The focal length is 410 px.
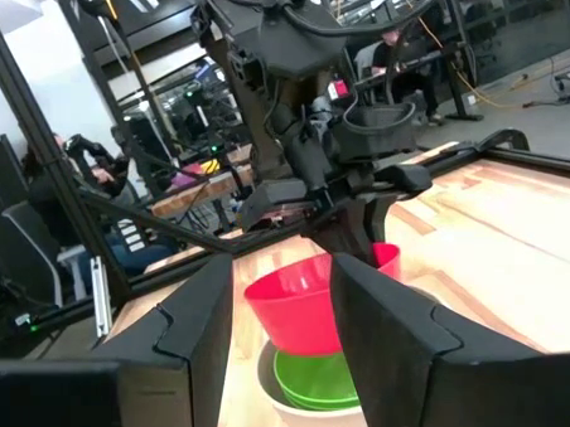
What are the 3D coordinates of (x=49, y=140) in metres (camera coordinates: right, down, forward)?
(-0.406, -0.126, 0.674)

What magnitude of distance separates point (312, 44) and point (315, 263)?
6.94 inches

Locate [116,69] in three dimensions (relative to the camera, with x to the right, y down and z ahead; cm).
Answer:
(-137.4, -117.3, 322.9)

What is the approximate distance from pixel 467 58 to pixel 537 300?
437.5cm

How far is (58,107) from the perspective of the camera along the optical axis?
340.3 centimetres

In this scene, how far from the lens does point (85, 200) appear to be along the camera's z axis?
0.723 metres

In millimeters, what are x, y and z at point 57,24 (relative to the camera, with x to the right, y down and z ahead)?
(-1957, -1628, 3341)

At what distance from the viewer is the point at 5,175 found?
2.993 meters

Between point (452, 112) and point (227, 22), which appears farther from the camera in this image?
point (452, 112)

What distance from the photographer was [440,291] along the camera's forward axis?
45.0cm

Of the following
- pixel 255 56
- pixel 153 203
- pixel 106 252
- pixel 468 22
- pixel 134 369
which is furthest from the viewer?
pixel 468 22

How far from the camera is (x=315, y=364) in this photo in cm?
30.2

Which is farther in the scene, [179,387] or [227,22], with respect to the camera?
[227,22]

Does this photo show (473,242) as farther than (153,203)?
No

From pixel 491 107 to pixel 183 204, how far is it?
12.291 feet

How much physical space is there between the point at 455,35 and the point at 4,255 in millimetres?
4344

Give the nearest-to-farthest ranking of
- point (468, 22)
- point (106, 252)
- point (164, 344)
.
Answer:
1. point (164, 344)
2. point (106, 252)
3. point (468, 22)

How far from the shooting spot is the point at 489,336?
6.7 centimetres

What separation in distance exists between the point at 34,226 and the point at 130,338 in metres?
2.575

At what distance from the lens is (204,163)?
2067 millimetres

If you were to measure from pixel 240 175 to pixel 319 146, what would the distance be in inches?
54.20

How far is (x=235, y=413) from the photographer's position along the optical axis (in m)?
0.386

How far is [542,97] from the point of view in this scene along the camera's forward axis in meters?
3.903
